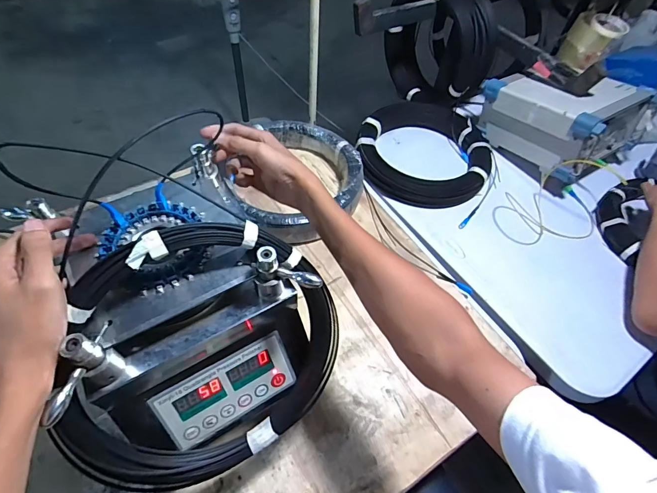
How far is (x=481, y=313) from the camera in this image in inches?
26.92

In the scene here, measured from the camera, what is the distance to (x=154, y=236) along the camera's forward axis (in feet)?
1.083

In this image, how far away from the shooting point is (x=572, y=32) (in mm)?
994

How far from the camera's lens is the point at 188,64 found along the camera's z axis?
2402mm

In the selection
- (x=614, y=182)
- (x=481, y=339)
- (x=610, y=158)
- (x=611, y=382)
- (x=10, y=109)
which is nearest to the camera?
(x=481, y=339)

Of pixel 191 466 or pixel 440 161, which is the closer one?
pixel 191 466

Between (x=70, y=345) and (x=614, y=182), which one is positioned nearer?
(x=70, y=345)

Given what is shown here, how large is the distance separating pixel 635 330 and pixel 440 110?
0.655 metres

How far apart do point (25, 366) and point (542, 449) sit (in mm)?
374

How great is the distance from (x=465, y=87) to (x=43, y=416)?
1.038 m

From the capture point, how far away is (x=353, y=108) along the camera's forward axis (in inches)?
80.35

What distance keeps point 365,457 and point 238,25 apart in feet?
5.367

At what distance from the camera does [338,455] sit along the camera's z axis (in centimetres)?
52.6

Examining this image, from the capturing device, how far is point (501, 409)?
275 millimetres

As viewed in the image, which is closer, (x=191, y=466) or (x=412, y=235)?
(x=191, y=466)

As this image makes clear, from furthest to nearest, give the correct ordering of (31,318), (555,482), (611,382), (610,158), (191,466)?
(610,158) > (611,382) > (191,466) > (31,318) > (555,482)

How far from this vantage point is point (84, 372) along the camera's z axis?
314 mm

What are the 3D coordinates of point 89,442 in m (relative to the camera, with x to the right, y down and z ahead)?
(-0.224, 0.184, 0.345)

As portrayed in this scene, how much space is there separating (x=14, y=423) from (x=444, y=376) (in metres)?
0.335

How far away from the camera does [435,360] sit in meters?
0.340

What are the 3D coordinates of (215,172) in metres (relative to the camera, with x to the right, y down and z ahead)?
(-0.145, -0.095, 0.472)

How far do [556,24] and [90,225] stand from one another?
1879 mm

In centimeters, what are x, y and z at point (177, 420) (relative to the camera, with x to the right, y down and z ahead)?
(-16.8, 19.3, 40.7)
